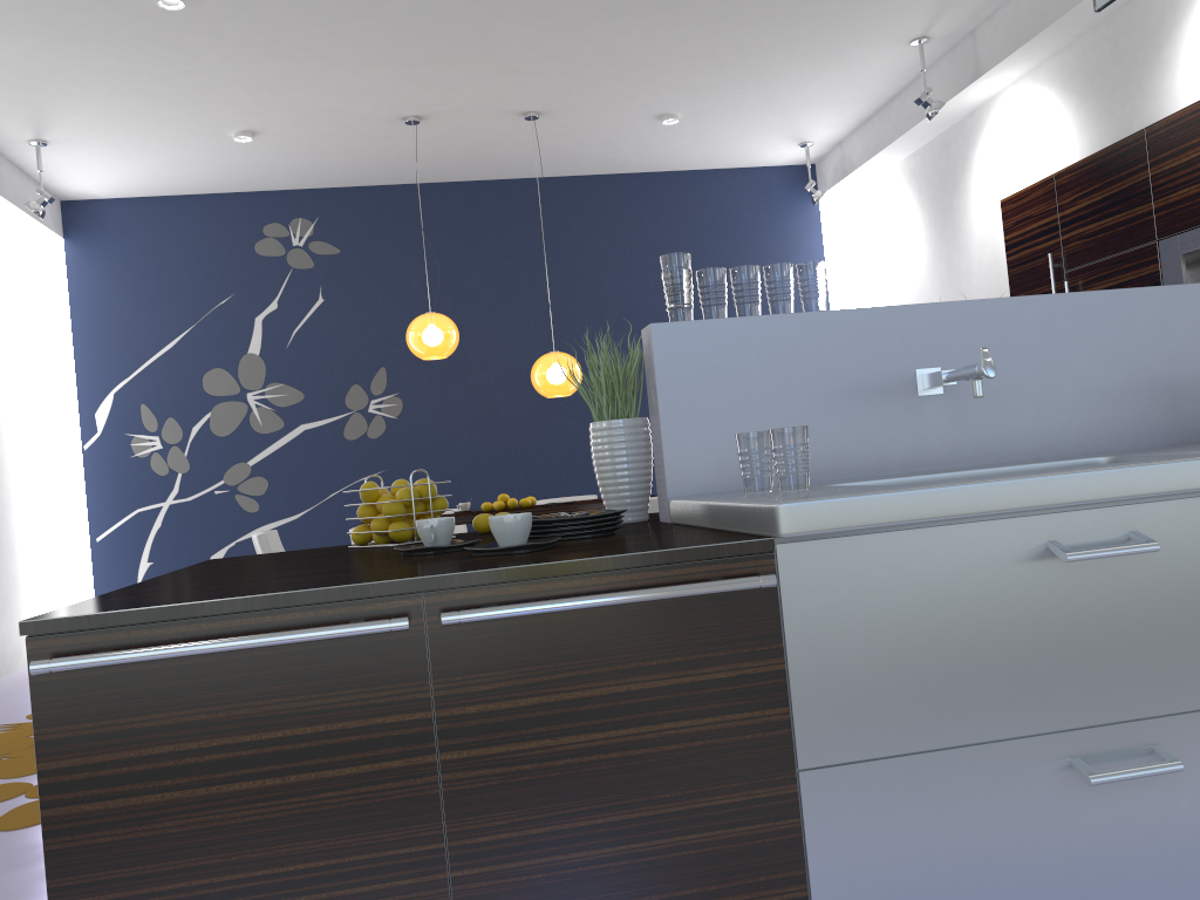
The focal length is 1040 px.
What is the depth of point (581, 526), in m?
2.126
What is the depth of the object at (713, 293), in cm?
239.4
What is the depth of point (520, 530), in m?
1.834
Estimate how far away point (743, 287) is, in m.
2.372
